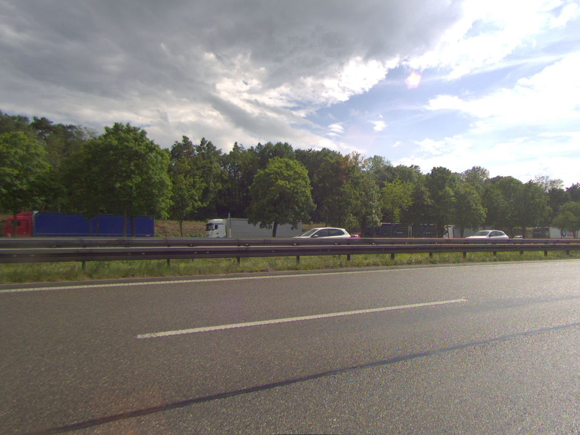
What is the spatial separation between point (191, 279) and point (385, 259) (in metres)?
6.70

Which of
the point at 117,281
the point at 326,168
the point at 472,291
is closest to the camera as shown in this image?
the point at 472,291

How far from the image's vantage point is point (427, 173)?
60.3m

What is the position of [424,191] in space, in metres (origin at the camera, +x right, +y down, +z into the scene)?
(20.90, -3.82, 54.62)

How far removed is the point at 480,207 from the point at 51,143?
67.5 metres

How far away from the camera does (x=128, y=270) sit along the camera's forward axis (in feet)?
29.8

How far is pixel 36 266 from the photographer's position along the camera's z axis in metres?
8.58

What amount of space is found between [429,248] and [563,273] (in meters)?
4.41

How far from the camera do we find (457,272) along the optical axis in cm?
1030

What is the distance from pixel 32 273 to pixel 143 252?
2338 mm

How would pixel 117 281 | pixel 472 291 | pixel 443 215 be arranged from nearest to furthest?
pixel 472 291, pixel 117 281, pixel 443 215

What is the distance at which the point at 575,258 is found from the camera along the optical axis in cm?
1518

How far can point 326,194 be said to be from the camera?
5118cm

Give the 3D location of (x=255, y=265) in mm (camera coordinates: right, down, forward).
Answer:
(-983, 1352, 10404)

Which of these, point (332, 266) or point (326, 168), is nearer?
point (332, 266)

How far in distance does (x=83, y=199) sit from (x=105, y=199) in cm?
195

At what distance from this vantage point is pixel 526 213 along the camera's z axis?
66.8 metres

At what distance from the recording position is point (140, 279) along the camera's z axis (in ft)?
30.1

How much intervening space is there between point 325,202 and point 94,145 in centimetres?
2690

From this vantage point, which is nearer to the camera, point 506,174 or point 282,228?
point 282,228

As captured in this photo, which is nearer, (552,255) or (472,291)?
(472,291)

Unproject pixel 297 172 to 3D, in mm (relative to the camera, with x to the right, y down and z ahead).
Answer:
(912, -5070, 41936)

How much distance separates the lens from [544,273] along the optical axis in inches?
417
